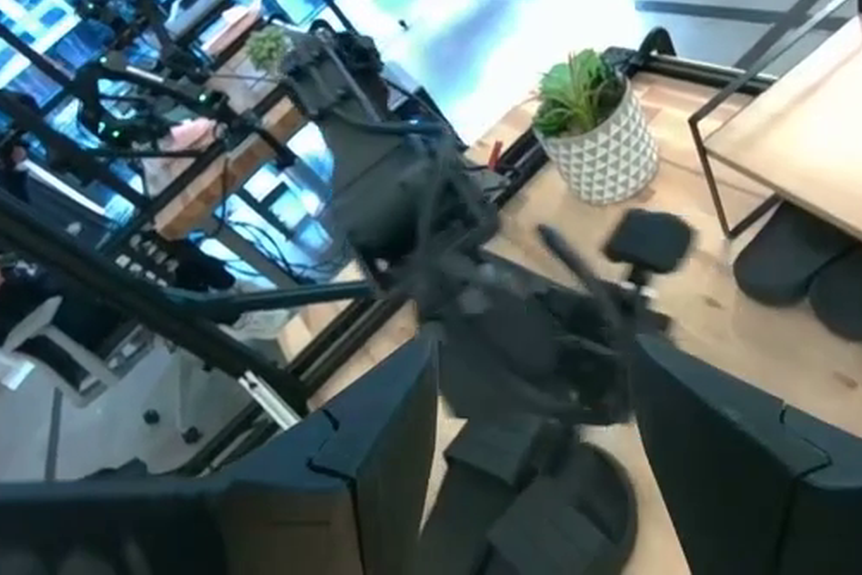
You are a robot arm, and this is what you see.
Query: If the picture were mirrored top-to-bottom, would the potted plant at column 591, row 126 then sit nearer the top edge than the black slide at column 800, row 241? Answer in JSON.
Result: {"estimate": "no"}
Query: Looking through the back of a transparency of this image, is the potted plant on the left or right of the black slide? Answer in JSON.
Result: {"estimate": "right"}
Query: Reading across the image the way English is read, which one comes earlier, the potted plant or the black slide? Answer in JSON.
Result: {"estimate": "the potted plant"}
